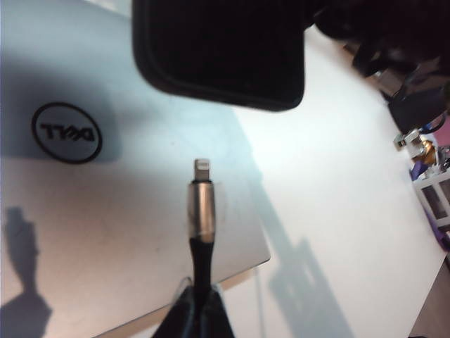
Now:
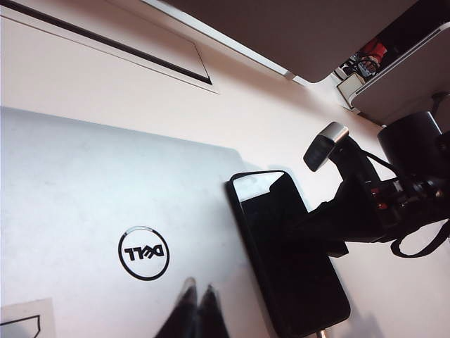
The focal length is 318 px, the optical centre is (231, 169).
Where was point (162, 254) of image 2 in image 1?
[92, 139]
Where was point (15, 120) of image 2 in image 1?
out of view
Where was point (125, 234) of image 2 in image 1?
[43, 108]
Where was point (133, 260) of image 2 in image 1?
[51, 138]
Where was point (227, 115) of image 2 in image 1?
hidden
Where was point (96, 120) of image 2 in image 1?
out of view
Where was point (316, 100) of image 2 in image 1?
hidden
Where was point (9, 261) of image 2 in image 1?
out of view
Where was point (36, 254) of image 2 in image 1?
out of view
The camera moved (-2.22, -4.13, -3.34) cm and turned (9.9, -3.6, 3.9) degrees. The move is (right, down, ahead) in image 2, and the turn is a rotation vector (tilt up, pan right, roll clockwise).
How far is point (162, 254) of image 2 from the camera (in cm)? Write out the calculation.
In image 1: (92, 139)
Lens distortion: small
Corrected for the turn = (92, 139) rotated by (-9.9, 3.6, -3.9) degrees = (115, 203)
Disparity in y = 203 - 254 = -51 px
Pixels from centre = 203 - 169 = 34 px
Depth = (focal length * move down - pixels from centre * move ahead) / disparity = (318 * (-4.13) - 34 * (-3.34)) / (-51) = (-1313.34 - (-113.56)) / (-51) = -1199.78 / (-51) = 23.5 cm
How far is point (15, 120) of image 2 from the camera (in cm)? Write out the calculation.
In image 1: out of view, so can't triangulate
Estimated depth ≈ 21.8 cm
